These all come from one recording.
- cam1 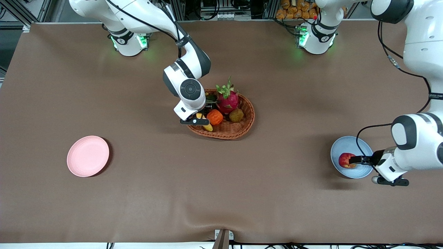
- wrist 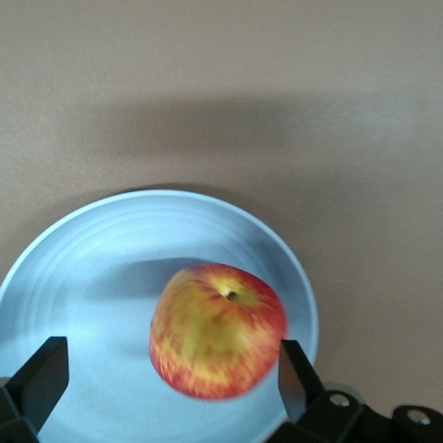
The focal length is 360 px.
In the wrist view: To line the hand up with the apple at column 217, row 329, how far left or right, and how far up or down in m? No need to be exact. right: 0.02, then up: 0.02
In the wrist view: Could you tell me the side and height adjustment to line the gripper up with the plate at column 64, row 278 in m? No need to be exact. left: 0.07, then up: 0.03
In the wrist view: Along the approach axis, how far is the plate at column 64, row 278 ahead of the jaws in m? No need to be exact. 0.05
